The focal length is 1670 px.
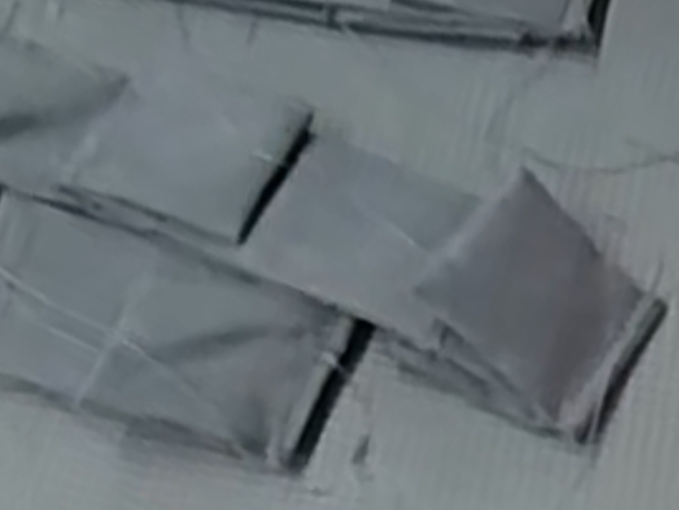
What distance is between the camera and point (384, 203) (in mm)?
415

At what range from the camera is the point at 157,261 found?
0.412m

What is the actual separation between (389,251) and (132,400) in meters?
0.071

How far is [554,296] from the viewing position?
0.392 metres

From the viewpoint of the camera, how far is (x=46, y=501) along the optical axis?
393 millimetres

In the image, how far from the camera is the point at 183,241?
41.4cm

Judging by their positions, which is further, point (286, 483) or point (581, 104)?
point (581, 104)

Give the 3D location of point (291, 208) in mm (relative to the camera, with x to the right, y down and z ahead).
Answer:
(-12, -11, 415)

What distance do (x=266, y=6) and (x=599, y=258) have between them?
126 mm

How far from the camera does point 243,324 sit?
1.325 ft

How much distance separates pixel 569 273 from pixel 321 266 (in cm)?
5.9

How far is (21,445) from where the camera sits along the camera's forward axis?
1.313 feet

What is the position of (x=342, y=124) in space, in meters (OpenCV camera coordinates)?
(0.001, -0.034, 0.438)

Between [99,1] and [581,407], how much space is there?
0.188 meters

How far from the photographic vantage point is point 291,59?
45.7 cm

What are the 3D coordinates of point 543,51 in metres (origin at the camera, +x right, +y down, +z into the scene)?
(0.054, -0.054, 0.446)

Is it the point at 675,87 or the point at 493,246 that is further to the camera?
the point at 675,87

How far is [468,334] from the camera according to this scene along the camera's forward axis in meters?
0.382

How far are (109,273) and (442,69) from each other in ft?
0.351

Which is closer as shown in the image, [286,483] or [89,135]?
[286,483]

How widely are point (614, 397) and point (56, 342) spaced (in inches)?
5.34
